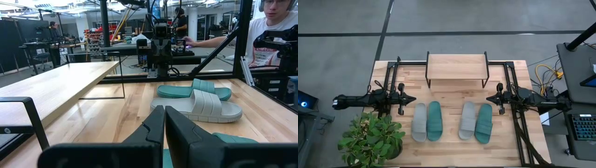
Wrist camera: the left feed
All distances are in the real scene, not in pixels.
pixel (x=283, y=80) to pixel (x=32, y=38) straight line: 462 centimetres
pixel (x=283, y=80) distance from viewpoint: 74 centimetres
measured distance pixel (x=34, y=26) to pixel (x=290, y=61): 462 centimetres
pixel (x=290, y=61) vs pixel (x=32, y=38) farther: pixel (x=32, y=38)
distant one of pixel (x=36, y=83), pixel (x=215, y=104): pixel (x=36, y=83)
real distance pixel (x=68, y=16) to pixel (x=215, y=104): 486 centimetres
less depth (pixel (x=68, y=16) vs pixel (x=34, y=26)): pixel (x=34, y=26)
